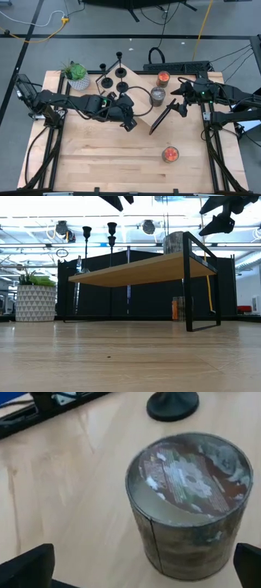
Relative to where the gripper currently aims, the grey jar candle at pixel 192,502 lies 31 mm to the right and 11 mm up.
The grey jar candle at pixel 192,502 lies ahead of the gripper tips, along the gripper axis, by 37 mm.
